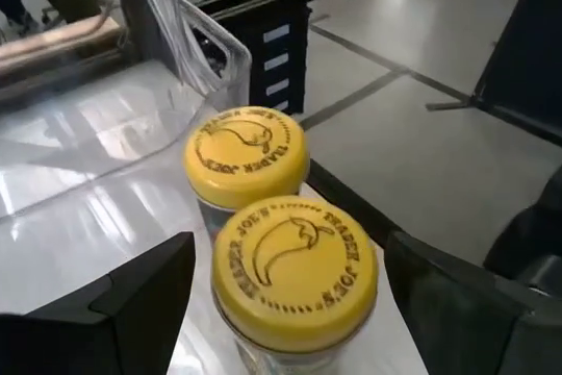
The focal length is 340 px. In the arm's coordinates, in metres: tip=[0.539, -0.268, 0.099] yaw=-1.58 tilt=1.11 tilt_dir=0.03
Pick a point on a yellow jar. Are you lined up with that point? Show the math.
Yellow jar: pixel (296, 266)
Where the gripper would land if lowered straight down: (293, 249)
Error right in the image ≈ 0.000 m
Error up in the image ≈ -0.014 m
Image right, in the arm's axes = (cos(yaw), sin(yaw)) = (cos(-1.58), sin(-1.58)) = (-0.009, -1.000)
Image up, in the arm's axes = (-sin(yaw), cos(yaw)) = (1.000, -0.009)
Move = error right × image right + error up × image up = 0.000 × (-0.009, -1.000) + (-0.014) × (1.000, -0.009) = (-0.014, 0.000) m
New position = tip + move = (0.539, -0.268) + (-0.014, 0.000) = (0.525, -0.268) m
Length of the move = √((-0.014)² + 0.000²) = 0.014 m
Lined up (within 0.02 m)? 0.014 < 0.02, so yes
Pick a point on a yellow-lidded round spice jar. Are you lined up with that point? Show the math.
Yellow-lidded round spice jar: pixel (247, 159)
Where the gripper would land if lowered straight down: (293, 249)
Error right in the image ≈ -0.016 m
Error up in the image ≈ 0.040 m
Image right, in the arm's axes = (cos(yaw), sin(yaw)) = (cos(-1.58), sin(-1.58)) = (-0.009, -1.000)
Image up, in the arm's axes = (-sin(yaw), cos(yaw)) = (1.000, -0.009)
Move = error right × image right + error up × image up = -0.016 × (-0.009, -1.000) + 0.040 × (1.000, -0.009) = (0.040, 0.016) m
New position = tip + move = (0.539, -0.268) + (0.040, 0.016) = (0.579, -0.252) m
Length of the move = √(0.040² + 0.016²) = 0.043 m
Lined up (within 0.02 m)? 0.043 ≥ 0.02, so no
